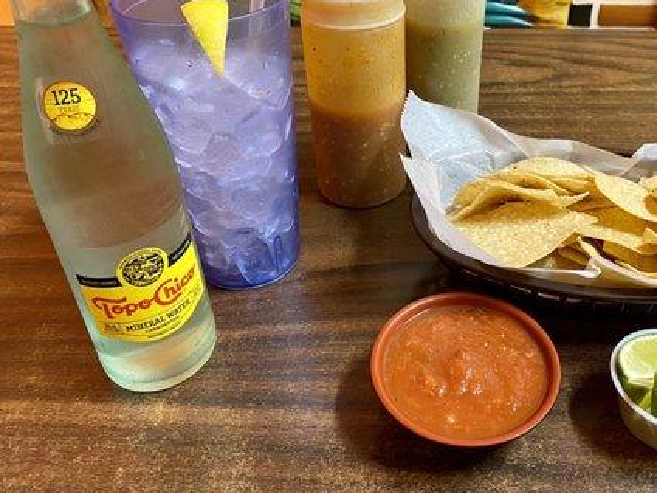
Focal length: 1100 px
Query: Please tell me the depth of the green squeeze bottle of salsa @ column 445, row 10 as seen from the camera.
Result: Roughly 68.1 cm.
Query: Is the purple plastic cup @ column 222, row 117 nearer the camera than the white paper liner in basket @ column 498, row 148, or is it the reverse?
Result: The purple plastic cup is closer.
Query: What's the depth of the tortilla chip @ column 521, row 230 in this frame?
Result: I'd say 60.7 cm.
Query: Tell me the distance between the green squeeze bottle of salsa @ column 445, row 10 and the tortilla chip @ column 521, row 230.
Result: Roughly 15.7 cm in a straight line.
